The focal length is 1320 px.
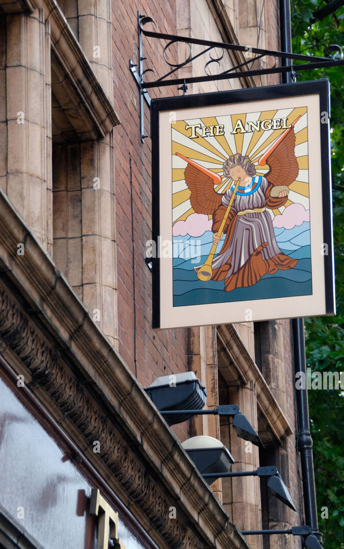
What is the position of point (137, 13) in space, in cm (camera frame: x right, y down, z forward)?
(-28, -209, 1061)

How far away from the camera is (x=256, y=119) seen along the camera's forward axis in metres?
9.62

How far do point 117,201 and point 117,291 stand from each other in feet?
2.35

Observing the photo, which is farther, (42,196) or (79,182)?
(79,182)

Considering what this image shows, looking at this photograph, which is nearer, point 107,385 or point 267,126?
point 107,385

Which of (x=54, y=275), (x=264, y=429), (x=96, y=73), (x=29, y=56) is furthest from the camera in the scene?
(x=264, y=429)

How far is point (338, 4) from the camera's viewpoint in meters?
20.9

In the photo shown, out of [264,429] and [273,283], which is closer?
[273,283]

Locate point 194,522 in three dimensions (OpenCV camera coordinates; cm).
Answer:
(15, 167, 892)

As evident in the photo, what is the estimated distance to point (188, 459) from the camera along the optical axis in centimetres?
864

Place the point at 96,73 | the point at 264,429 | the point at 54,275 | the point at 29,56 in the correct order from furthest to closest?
the point at 264,429, the point at 96,73, the point at 29,56, the point at 54,275

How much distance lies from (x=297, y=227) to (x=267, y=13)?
31.0ft

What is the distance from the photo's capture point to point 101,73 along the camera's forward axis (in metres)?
9.22

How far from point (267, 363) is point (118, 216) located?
738 centimetres

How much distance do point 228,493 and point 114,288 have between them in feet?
17.3

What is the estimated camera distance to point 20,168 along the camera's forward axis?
7.46 meters

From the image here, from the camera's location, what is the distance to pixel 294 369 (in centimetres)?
1772

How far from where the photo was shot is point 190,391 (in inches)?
361

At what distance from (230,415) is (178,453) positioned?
5.35 feet

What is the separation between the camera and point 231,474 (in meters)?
10.3

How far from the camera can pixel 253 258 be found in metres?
9.04

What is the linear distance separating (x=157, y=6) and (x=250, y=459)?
16.1 ft

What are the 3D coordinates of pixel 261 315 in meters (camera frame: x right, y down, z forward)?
(0.60, 0.28, 8.90)
